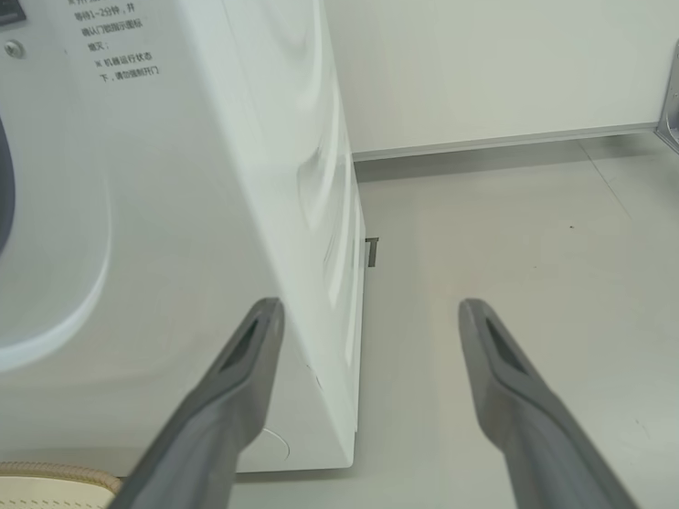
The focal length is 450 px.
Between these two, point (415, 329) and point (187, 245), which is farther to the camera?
point (415, 329)

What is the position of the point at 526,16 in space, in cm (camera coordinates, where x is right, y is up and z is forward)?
(29.9, 37.9, 74.7)

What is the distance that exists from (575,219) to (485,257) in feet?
0.61

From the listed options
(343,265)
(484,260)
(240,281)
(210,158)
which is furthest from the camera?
(484,260)

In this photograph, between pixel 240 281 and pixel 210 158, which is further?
pixel 240 281

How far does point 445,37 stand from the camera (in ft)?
2.55

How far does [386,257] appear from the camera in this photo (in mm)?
783

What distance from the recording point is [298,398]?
0.38m

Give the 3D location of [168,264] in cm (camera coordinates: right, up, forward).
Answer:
(-11.1, -0.7, 29.5)

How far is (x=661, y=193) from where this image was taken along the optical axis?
800 mm

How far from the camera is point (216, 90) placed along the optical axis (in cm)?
23.5

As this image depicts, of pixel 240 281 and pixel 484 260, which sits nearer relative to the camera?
pixel 240 281

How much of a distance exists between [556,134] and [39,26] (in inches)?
33.56

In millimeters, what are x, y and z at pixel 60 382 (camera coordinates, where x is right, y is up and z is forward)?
(-237, -108, 375)

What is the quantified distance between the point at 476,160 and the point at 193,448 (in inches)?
40.08

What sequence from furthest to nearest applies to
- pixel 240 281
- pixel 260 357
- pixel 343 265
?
1. pixel 343 265
2. pixel 240 281
3. pixel 260 357

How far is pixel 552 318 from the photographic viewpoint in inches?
24.04

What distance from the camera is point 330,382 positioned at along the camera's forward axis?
408mm

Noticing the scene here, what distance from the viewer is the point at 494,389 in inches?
3.44

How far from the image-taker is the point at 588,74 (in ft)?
2.60

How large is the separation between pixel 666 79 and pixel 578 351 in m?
0.55

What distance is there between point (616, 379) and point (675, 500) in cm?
14.9

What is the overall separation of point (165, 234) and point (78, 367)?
170 millimetres
